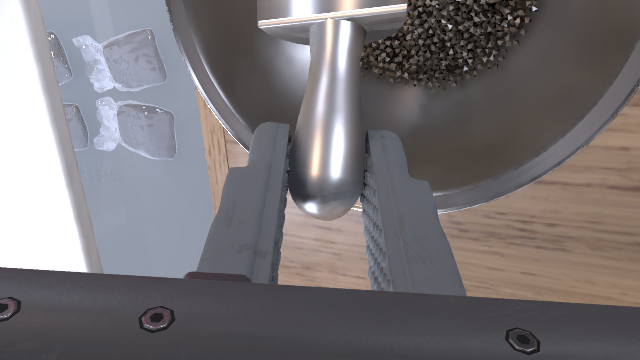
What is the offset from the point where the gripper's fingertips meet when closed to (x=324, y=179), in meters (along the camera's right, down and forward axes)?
(-0.001, 0.008, -0.023)

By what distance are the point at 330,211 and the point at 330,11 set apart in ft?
0.239

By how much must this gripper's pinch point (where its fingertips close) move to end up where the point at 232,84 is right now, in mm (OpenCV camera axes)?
(-42, -36, 74)

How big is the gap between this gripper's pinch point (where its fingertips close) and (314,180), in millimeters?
24

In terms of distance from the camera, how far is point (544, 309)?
0.077 m

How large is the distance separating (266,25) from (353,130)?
0.045 meters

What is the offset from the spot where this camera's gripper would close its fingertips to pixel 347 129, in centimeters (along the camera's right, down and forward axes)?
(0.6, -0.6, -1.8)

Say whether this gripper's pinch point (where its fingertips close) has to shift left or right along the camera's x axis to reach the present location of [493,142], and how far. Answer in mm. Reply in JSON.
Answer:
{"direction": "right", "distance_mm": 73}

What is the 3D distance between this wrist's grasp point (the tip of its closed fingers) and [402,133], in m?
0.100

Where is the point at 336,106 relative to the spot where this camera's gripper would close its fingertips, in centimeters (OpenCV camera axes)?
(0.3, -1.3, -1.7)

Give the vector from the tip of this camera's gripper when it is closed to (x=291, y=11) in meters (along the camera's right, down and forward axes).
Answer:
(-0.011, -0.048, 0.009)

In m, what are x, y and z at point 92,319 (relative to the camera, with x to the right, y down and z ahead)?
(-0.030, 0.019, 0.069)

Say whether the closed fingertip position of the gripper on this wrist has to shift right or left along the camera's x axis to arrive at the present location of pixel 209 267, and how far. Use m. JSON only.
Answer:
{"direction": "left", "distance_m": 0.023}

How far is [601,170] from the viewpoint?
260mm

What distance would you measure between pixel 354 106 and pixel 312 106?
0.012m

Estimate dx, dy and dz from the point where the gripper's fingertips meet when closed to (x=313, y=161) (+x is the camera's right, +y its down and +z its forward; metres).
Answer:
(-0.004, 0.003, -0.021)

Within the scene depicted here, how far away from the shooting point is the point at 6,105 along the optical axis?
0.978ft

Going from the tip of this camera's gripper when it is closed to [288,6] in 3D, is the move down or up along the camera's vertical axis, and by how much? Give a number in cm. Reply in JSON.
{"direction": "up", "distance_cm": 5.0}

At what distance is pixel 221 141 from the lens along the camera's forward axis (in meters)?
0.346

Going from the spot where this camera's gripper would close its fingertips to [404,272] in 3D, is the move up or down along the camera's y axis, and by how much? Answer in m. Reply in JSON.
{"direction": "down", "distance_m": 0.027}
